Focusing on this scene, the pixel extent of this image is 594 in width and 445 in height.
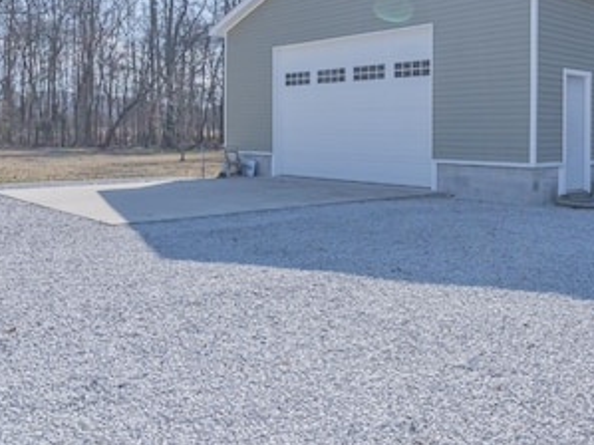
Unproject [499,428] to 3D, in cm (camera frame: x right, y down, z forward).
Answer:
(84, 84, 289)

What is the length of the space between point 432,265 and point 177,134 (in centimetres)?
2588

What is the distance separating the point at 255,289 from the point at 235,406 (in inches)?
83.9

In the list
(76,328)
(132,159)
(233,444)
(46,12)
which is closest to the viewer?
(233,444)

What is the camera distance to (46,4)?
31019mm

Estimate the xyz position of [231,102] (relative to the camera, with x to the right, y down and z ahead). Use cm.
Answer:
(-143, -270, 1549)

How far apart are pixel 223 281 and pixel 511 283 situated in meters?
2.25

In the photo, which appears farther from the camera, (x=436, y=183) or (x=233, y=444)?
(x=436, y=183)

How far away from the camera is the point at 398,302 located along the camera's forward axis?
4.89 meters

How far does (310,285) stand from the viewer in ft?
17.8

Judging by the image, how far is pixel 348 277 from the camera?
18.7 feet

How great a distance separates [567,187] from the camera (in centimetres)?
1029

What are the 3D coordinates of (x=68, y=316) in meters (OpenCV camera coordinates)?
(-1.42, 0.57, 4.66)

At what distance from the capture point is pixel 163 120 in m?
31.9

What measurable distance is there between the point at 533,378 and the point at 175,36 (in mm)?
30291

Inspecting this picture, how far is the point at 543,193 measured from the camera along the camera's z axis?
9788 millimetres

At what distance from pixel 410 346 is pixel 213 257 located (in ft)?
9.56

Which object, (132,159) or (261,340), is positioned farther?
(132,159)

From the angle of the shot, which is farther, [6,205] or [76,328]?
[6,205]

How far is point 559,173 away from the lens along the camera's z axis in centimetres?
1002

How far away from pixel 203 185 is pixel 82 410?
386 inches

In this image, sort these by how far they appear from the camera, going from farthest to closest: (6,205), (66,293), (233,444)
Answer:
(6,205) > (66,293) > (233,444)

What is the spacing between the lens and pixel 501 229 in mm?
7788
